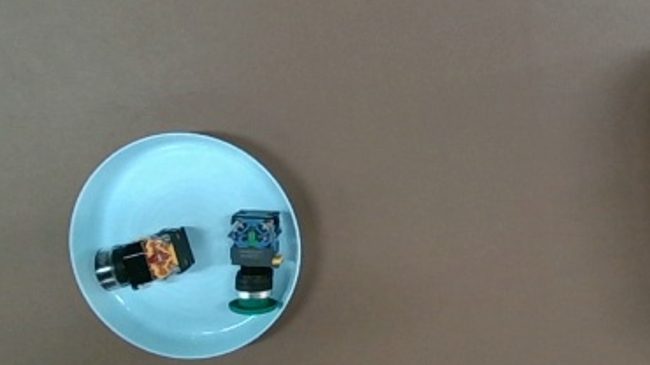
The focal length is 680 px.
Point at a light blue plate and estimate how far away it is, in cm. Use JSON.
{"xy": [167, 179], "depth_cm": 55.0}
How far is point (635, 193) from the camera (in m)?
0.55
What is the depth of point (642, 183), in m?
0.55
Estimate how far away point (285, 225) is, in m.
0.55
